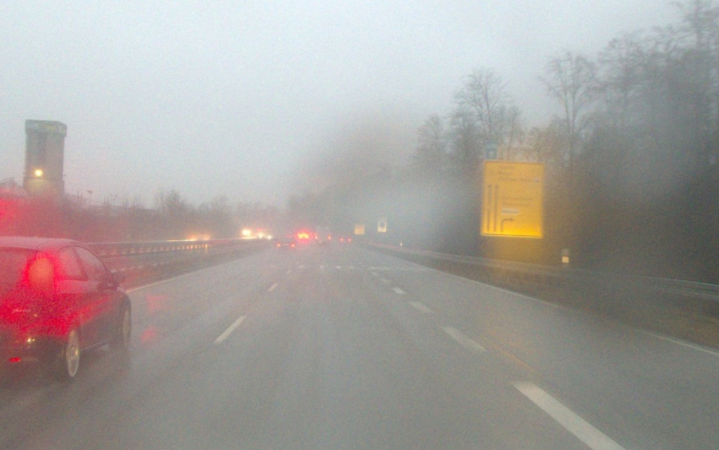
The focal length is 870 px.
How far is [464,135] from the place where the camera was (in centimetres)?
4272

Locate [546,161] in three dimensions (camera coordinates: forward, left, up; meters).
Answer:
(42.48, -9.08, 2.90)

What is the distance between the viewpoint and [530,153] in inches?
1674

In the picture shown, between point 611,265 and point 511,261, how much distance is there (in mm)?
4707

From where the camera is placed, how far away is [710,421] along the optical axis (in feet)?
25.0

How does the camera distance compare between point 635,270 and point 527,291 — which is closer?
point 635,270

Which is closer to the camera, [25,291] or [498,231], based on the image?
[25,291]

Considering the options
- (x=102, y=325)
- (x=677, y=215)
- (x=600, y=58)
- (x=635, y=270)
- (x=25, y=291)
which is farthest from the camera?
(x=600, y=58)

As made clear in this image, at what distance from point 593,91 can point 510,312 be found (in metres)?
10.8

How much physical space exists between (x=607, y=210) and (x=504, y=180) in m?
5.04

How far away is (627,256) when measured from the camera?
34415mm

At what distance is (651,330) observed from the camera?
1532cm

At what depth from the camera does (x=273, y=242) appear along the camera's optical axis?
245 ft

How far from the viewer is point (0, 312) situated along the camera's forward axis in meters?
7.23

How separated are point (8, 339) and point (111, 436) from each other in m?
1.26

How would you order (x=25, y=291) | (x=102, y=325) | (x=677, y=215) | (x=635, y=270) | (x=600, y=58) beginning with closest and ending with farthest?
1. (x=25, y=291)
2. (x=102, y=325)
3. (x=635, y=270)
4. (x=677, y=215)
5. (x=600, y=58)

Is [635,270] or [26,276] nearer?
[26,276]

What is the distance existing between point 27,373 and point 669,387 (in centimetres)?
642

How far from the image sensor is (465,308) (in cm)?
4263

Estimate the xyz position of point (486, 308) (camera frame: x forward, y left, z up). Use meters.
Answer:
(42.54, -6.17, -3.88)

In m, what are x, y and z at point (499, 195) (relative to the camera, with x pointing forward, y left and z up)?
(42.62, -6.82, 1.37)

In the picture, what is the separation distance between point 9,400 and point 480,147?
36.9m

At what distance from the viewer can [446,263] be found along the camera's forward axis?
42.7 metres
